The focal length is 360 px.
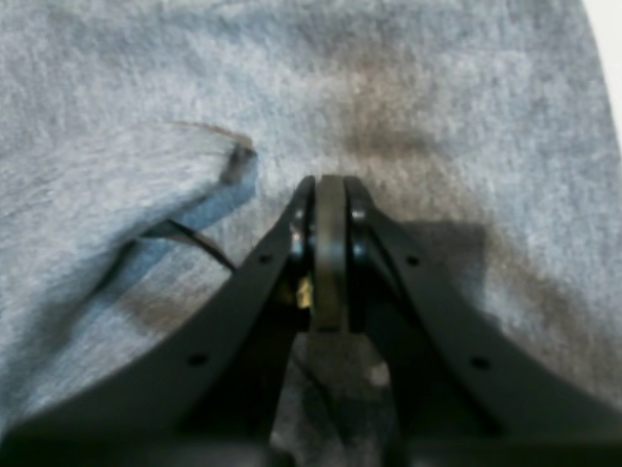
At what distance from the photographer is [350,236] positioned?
0.310ft

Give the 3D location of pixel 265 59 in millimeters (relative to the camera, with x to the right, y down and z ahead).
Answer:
(-15, -58, 119)

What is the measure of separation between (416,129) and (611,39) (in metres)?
0.06

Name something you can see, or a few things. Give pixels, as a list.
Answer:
- grey cloth [83, 161]

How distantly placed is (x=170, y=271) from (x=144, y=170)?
4.0 cm

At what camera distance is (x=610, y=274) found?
10.0 centimetres

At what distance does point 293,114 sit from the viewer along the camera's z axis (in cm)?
11.9

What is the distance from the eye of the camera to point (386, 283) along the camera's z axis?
3.13 inches

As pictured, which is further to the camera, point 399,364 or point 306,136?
point 306,136

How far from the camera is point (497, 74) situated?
0.333ft

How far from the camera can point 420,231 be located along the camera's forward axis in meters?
0.11

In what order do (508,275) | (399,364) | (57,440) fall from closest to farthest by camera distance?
(57,440), (399,364), (508,275)

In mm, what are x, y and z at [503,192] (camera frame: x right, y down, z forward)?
(59, -13, 105)

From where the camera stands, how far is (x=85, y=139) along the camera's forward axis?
14.2 cm

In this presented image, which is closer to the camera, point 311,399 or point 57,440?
point 57,440

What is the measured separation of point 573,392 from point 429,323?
0.076ft

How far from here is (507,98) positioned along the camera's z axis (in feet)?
0.33

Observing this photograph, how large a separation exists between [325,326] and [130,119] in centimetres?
10.6
